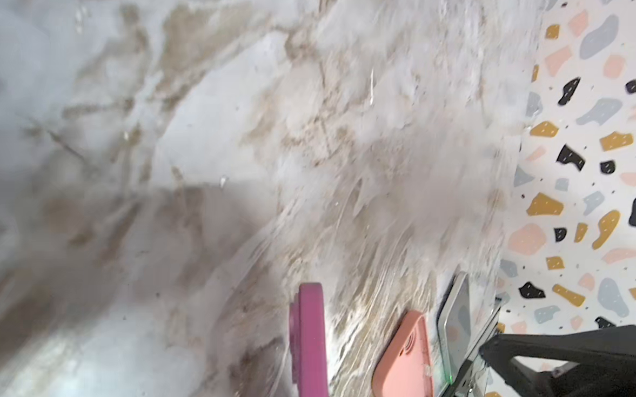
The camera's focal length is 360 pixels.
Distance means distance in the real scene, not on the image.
How distant is the point at (232, 140) from the point at (226, 279)?

50 mm or so.

Which is at a greater distance from the camera, the point at (596, 4) or the point at (232, 140)?

The farther one is the point at (596, 4).

Which of the point at (620, 391) and the point at (226, 279) is at the greater distance from the camera?

The more distant is the point at (620, 391).

Tell me the distance from the camera to the point at (594, 233).

About 610 mm from the camera.

